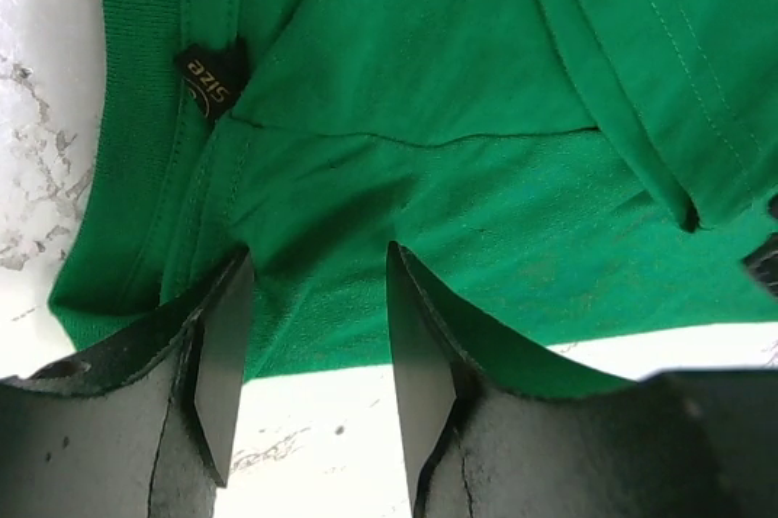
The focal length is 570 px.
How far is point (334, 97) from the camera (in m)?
0.124
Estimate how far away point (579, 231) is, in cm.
17.6
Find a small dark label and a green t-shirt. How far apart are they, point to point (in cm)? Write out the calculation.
Small dark label: pixel (215, 76), depth ≈ 11.6 cm
Green t-shirt: pixel (511, 39), depth ≈ 13.6 cm
Offset across the image ≈ 6.8 cm
Depth offset = 13.6 - 11.6 = 2.0 cm
Distance = sqrt(offset across the image^2 + depth offset^2) = sqrt(6.8^2 + 2.0^2) = 7.1 cm
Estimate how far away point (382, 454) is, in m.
0.221
